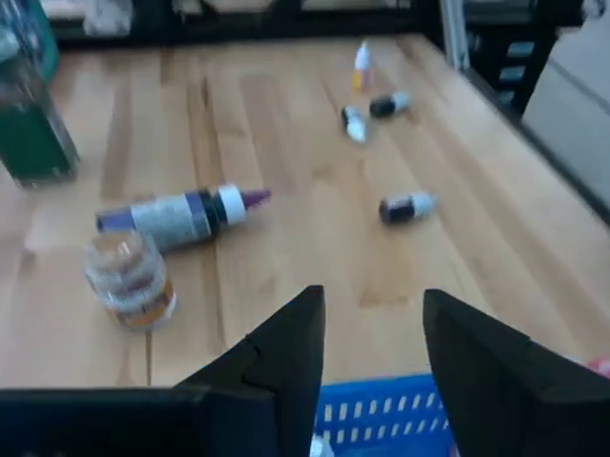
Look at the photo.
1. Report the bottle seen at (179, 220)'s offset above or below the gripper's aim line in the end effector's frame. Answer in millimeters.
33 millimeters down
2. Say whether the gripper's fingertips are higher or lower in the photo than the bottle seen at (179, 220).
lower
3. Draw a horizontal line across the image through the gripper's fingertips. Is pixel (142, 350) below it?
yes
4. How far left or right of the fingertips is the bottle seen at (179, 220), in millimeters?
119 millimeters to the left
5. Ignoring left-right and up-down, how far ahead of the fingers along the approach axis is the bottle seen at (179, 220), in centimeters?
17.0 centimeters
